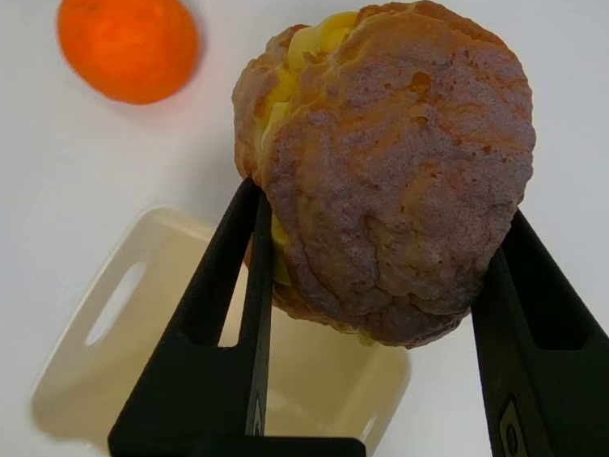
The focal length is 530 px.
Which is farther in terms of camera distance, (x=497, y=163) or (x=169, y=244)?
(x=169, y=244)

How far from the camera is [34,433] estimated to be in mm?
332

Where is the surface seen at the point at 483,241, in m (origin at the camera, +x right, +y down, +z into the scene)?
(0.031, 0.002, 0.089)

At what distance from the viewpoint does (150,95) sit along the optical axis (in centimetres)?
31.5

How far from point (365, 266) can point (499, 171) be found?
0.092ft

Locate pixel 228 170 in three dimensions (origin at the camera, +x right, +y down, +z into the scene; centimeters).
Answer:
(-4.8, -3.7, 33.4)

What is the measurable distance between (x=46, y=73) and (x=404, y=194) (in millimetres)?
345

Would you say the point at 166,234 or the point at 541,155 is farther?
the point at 541,155

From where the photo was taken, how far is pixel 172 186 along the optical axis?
1.109 ft

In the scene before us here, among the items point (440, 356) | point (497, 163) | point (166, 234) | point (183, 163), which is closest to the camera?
point (497, 163)

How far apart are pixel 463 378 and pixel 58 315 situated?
0.822 feet

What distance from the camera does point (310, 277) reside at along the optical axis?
3.93 inches

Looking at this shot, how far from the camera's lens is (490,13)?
32.7 centimetres

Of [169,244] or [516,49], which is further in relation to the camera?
[516,49]

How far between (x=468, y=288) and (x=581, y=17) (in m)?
0.306

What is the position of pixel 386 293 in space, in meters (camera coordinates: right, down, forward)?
(0.015, 0.012, 0.096)

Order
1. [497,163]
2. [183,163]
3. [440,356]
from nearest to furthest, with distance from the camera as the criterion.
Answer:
[497,163] < [440,356] < [183,163]

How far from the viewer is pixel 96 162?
34.5cm

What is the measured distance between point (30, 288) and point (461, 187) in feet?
1.075

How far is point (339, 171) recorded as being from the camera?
90 mm

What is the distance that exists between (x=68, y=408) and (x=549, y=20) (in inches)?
13.39

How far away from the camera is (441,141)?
0.283ft

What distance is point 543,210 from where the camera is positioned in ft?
1.011
